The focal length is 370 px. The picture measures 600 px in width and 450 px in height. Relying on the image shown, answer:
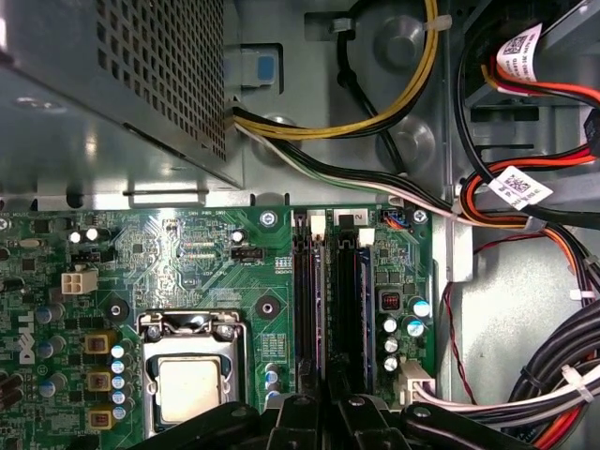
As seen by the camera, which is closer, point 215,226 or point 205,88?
point 205,88

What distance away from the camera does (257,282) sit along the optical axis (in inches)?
7.12

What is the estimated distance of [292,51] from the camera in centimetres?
19.0

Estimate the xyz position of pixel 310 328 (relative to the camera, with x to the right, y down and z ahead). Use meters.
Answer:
(0.005, 0.043, 0.162)

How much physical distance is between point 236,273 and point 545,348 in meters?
0.131

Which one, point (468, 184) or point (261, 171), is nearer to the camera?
point (468, 184)

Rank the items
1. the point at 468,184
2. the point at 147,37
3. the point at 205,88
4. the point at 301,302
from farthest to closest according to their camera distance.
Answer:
1. the point at 301,302
2. the point at 468,184
3. the point at 205,88
4. the point at 147,37

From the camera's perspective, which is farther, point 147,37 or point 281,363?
point 281,363

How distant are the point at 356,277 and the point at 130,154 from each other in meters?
0.107

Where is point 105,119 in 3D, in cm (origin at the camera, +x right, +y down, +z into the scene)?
(-3.2, -1.8, 6.1)

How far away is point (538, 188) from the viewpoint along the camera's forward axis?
0.101 m

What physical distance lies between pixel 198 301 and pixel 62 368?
0.077 m

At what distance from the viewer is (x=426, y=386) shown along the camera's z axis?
0.518ft

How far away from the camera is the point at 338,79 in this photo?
0.189m

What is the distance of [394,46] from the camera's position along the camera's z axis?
18.8 centimetres

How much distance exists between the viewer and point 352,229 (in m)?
0.170

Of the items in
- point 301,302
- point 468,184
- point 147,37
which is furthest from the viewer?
point 301,302

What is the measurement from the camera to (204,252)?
0.596 ft

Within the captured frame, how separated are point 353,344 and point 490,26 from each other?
133mm

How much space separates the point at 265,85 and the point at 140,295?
12.3 centimetres

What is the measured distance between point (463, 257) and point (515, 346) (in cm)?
5.8

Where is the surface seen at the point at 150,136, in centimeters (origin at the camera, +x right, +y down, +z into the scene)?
(-3.1, -2.0, 7.8)

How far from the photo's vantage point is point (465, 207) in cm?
15.7
